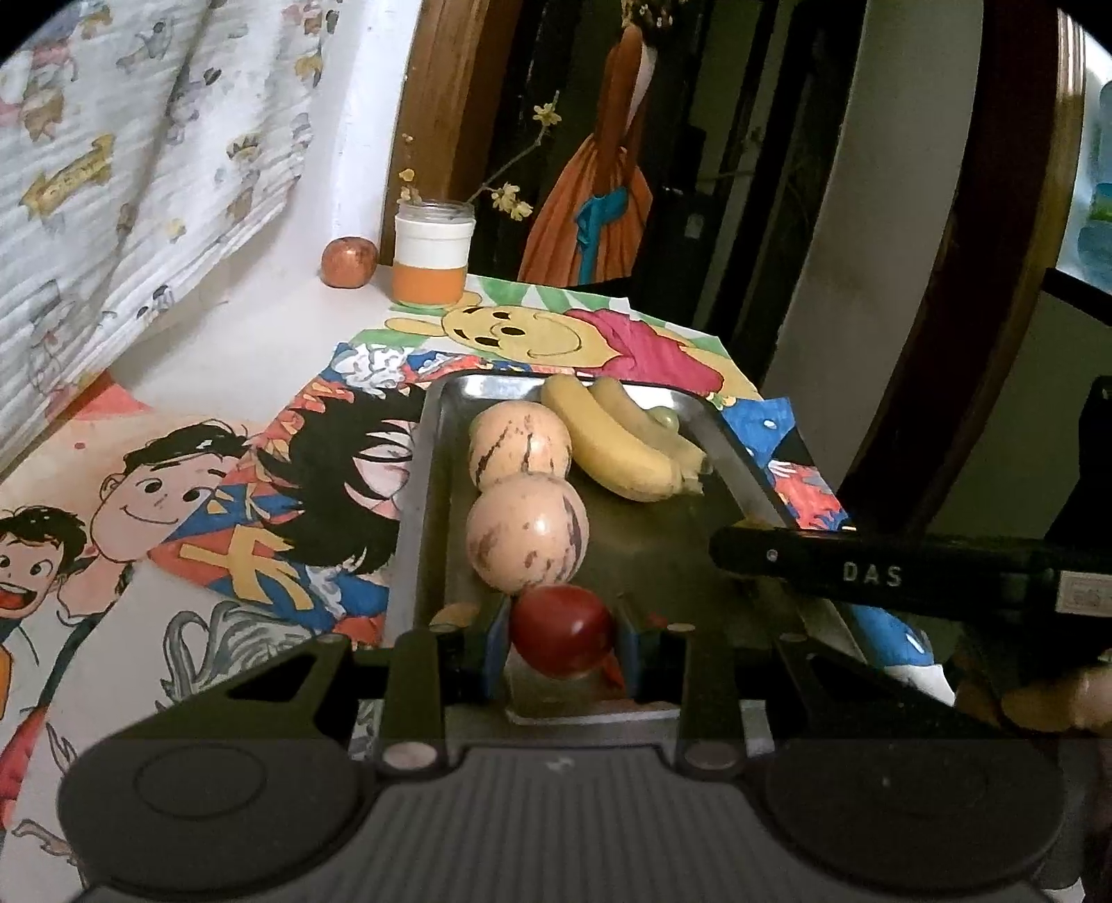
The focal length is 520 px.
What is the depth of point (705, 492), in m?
0.296
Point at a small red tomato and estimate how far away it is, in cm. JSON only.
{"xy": [561, 629], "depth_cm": 13.2}
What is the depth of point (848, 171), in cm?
115.3
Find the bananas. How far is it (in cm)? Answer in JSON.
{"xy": [618, 445], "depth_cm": 27.1}
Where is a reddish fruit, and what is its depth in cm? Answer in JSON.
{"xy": [349, 261], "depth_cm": 49.0}
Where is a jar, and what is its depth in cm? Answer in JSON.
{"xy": [432, 254], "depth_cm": 46.1}
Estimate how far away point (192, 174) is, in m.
0.242
